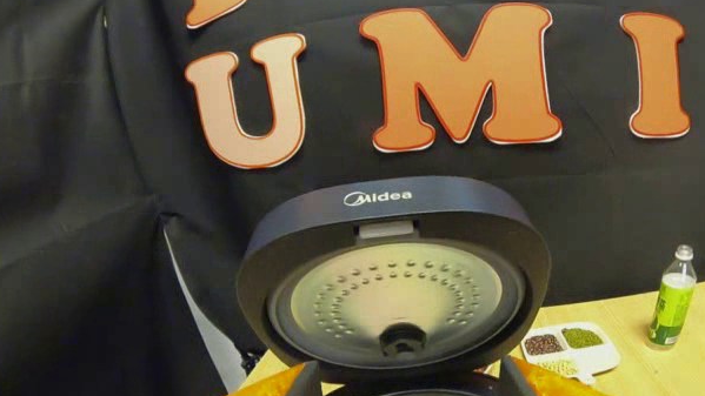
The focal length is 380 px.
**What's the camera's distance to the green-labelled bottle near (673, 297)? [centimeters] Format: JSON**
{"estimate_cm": 40.3}

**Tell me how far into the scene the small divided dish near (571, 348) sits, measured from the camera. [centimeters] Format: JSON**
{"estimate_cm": 50.1}

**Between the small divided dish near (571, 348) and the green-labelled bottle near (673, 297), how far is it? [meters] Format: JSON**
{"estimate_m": 0.199}

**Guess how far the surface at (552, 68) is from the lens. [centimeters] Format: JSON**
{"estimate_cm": 59.4}

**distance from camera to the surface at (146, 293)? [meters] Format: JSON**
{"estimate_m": 0.898}

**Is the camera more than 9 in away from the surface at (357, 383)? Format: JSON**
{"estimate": true}

